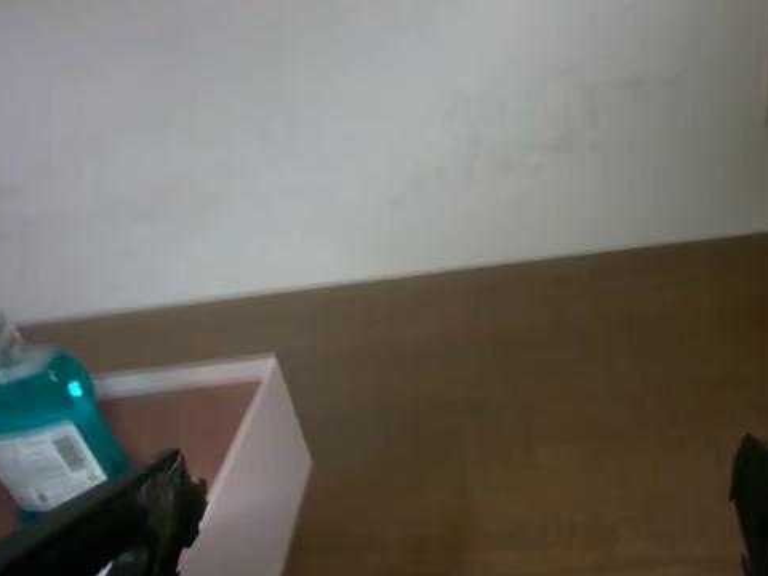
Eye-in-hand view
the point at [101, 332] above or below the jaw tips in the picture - above
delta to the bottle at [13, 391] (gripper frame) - left: 9.0 inches; down: 3.7 inches; forward: 6.0 inches
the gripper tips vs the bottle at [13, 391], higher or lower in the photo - lower
